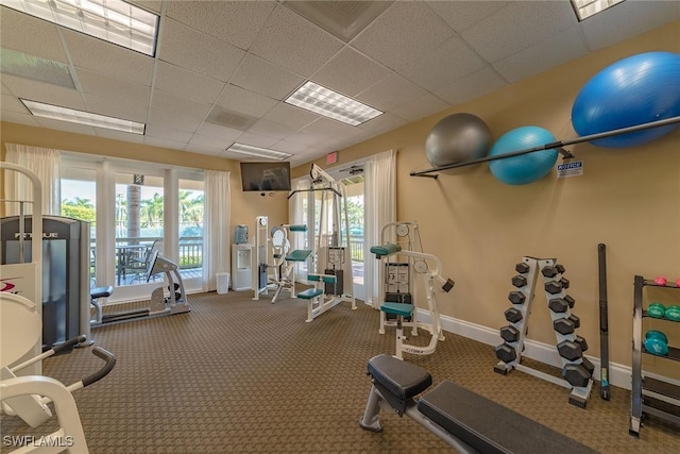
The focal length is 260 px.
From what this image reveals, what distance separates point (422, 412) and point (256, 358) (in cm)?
188

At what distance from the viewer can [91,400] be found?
81.0 inches

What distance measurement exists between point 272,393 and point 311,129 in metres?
3.48

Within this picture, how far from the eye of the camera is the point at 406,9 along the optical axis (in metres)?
1.83

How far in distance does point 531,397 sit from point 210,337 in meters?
3.34

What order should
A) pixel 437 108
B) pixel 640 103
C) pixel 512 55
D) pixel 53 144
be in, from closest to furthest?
pixel 640 103 → pixel 512 55 → pixel 437 108 → pixel 53 144

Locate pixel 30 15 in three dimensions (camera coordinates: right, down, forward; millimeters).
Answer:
(-2260, -1543, 1900)

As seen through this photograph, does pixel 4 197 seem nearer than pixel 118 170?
Yes

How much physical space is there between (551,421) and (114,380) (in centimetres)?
353

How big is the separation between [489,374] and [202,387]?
100 inches

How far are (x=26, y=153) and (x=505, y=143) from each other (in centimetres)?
631

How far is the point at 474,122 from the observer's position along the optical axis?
275 cm

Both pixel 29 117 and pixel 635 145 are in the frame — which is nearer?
pixel 635 145

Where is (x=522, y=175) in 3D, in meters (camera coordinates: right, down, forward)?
(1.70, -0.48, 2.43)

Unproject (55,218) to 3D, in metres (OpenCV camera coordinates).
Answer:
(-3.15, -0.09, 2.89)

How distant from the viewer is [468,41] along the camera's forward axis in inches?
85.1

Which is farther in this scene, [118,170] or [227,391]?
[118,170]

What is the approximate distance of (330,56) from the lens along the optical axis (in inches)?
92.0

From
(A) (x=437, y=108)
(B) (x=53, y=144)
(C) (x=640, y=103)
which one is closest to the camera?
(C) (x=640, y=103)

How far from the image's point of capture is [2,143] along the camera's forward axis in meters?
3.74

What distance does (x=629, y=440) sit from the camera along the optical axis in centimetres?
165

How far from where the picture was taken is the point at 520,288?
96.3 inches

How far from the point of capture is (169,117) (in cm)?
361
